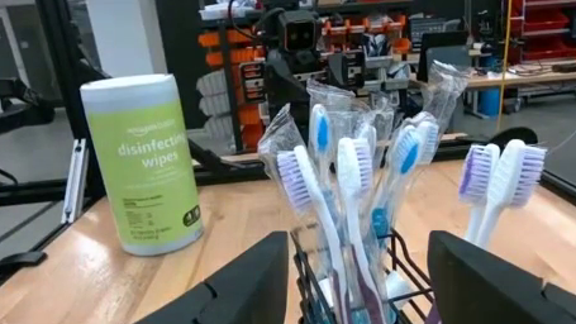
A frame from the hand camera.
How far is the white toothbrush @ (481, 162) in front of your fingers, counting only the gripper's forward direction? 9.8 centimetres
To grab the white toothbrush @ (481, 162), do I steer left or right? Right
